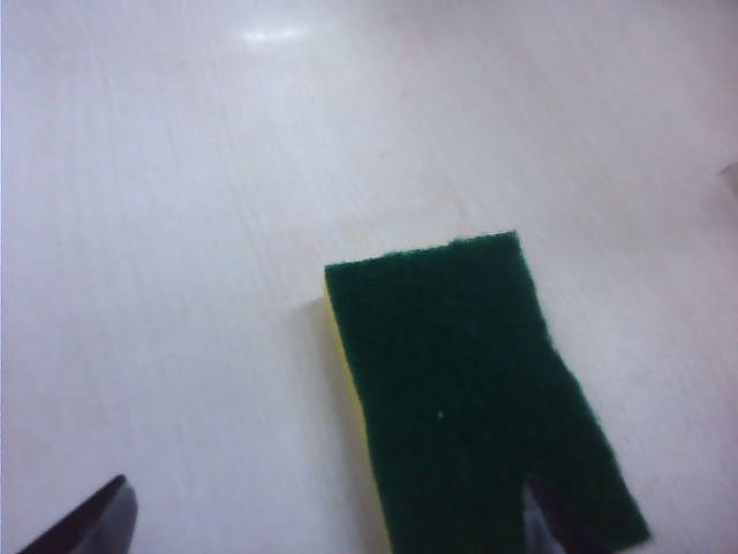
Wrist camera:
Input: Report the depth value at point (641, 476).
Output: Seen from the camera, point (641, 476) lies at a depth of 7.3 inches.
Input: Let me know the depth of point (705, 314).
Output: The camera's distance to point (705, 314) comes out to 8.4 inches.
Input: Compute the depth of point (96, 57) in camera coordinates.
Output: The camera's distance to point (96, 57) comes out to 9.4 inches.
Input: Compare point (677, 210) with point (2, 411): which one is closer to the camera?
Output: The nearer to the camera, of point (677, 210) and point (2, 411), is point (2, 411).
Input: Which sits closer to the camera, point (76, 90) or point (76, 434), in this frame?
Output: Comparing how far point (76, 90) and point (76, 434) are from the camera, the nearer is point (76, 434).
